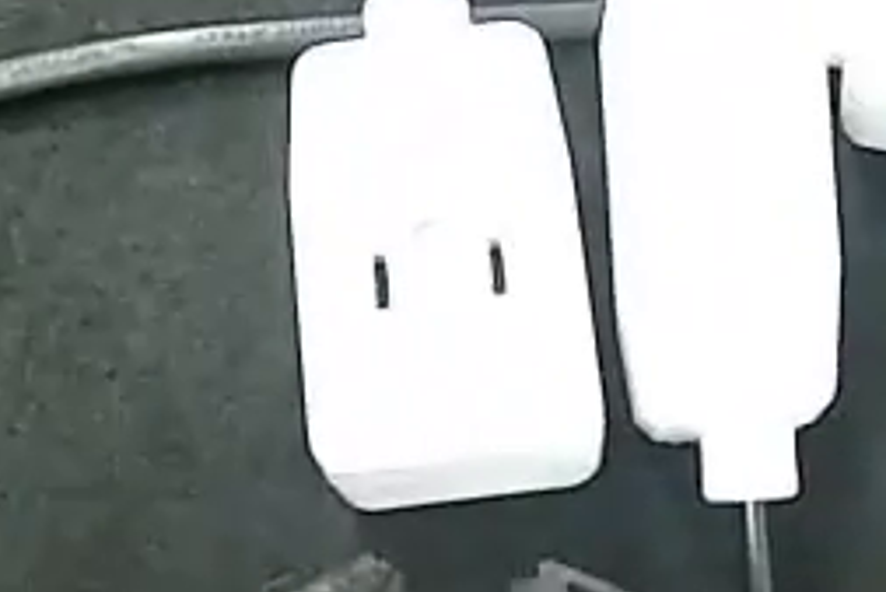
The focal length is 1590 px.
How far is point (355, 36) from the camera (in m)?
0.188
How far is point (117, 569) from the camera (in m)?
0.176
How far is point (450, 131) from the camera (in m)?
0.164
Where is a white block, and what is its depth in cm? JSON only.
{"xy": [719, 218], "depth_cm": 15.6}
